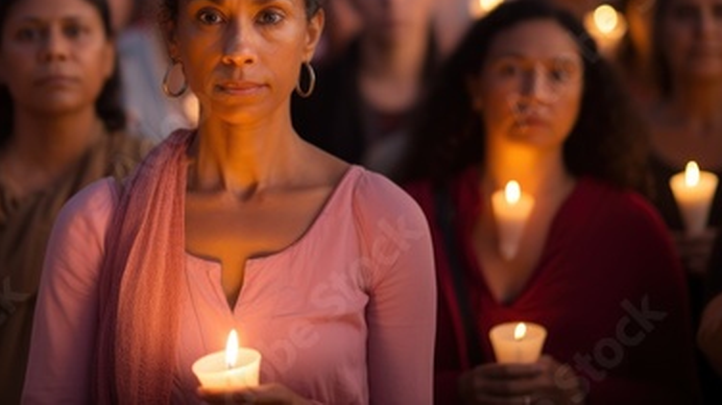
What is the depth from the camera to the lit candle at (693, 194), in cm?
437.5
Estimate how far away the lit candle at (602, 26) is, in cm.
609.4
